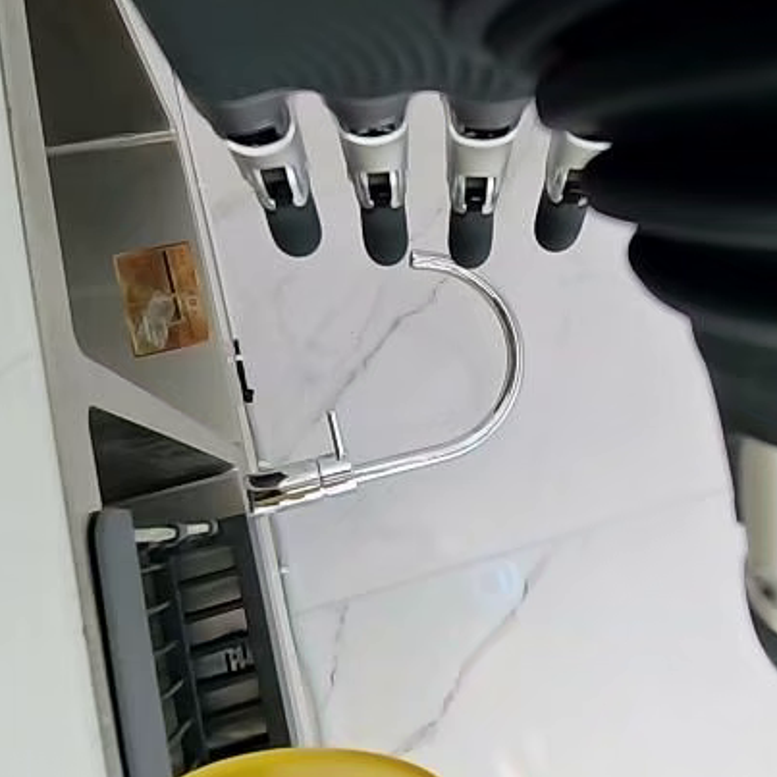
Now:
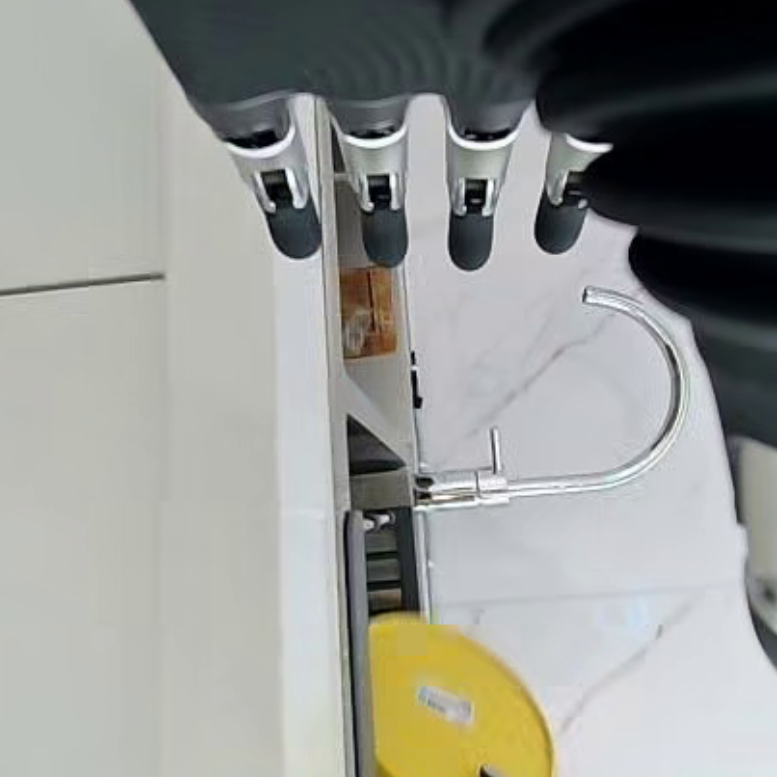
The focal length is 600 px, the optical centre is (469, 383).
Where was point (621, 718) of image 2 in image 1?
[501, 681]
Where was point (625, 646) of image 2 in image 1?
[496, 610]
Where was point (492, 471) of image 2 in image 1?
[335, 457]
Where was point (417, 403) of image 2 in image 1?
[247, 396]
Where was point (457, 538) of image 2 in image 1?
[310, 535]
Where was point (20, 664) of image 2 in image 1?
out of view
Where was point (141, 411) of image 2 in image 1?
out of view
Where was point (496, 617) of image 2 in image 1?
[362, 610]
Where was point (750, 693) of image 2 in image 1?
[616, 627]
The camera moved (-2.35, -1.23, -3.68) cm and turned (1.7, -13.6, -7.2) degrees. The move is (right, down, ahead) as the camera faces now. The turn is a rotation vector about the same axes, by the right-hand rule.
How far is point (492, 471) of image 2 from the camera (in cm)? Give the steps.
Match in image 1: (335, 457)
Lens distortion: small
Corrected for the turn = (335, 457) rotated by (-1.7, 13.6, 7.2) degrees = (470, 465)
Disparity in x = 470 − 492 = -22 px
Pixels from centre = 470 − 469 = 1 px
Depth = (focal length × move right − pixels from centre × move ahead) / disparity = (600 × (-2.35) − 1 × (-3.68)) / (-22) = (-1410 − (-3.68)) / (-22) = -1406.32 / (-22) = 63.9 cm
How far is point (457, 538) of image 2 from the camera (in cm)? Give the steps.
Match in image 1: (310, 535)
Lens distortion: small
Corrected for the turn = (310, 535) rotated by (-1.7, 13.6, 7.2) degrees = (437, 536)
Disparity in x = 437 − 457 = -20 px
Pixels from centre = 437 − 469 = -32 px
Depth = (focal length × move right − pixels from centre × move ahead) / disparity = (600 × (-2.35) − (-32) × (-3.68)) / (-20) = (-1410 − 117.76) / (-20) = -1527.76 / (-20) = 76.4 cm
